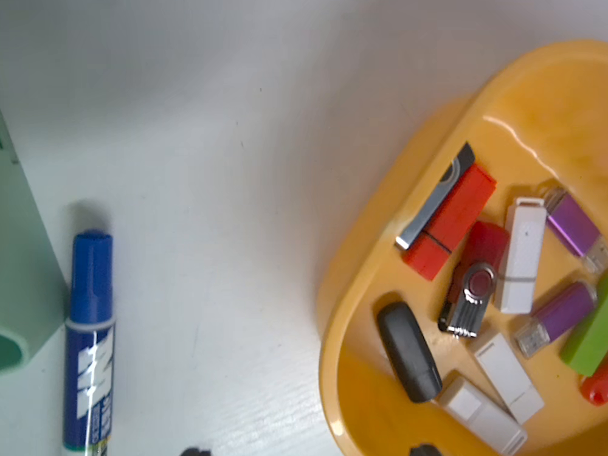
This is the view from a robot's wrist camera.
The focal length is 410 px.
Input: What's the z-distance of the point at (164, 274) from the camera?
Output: 18 centimeters or so.
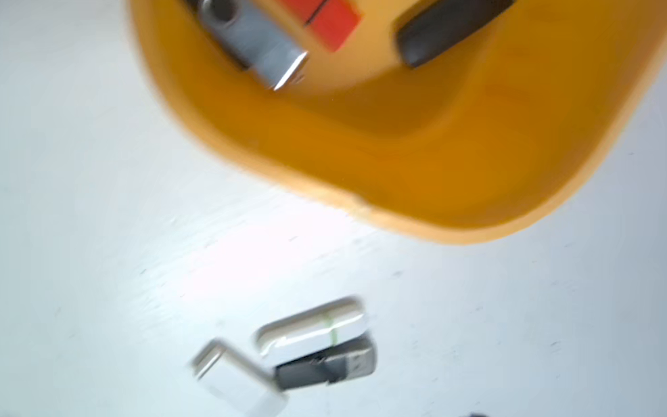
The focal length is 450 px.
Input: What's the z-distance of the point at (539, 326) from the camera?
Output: 30 centimeters or so.
